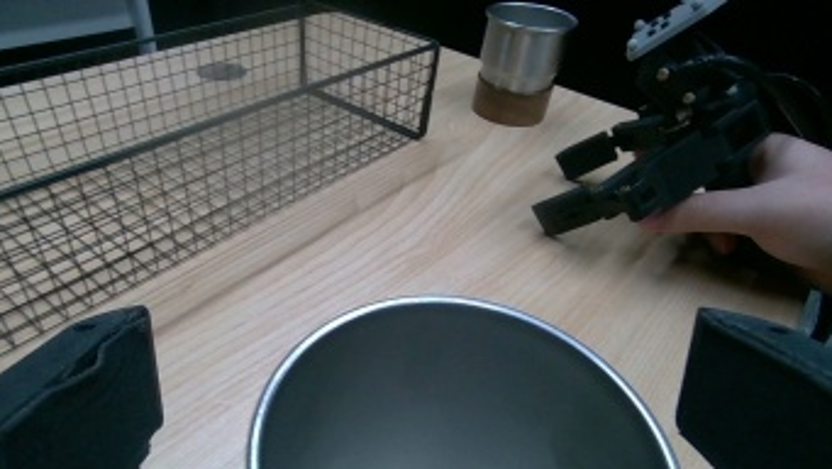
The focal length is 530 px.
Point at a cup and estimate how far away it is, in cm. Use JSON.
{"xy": [516, 91], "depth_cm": 46.0}
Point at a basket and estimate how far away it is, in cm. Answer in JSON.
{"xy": [67, 169], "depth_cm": 22.6}
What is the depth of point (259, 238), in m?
0.331
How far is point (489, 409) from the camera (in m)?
0.154
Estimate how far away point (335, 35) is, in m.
0.641
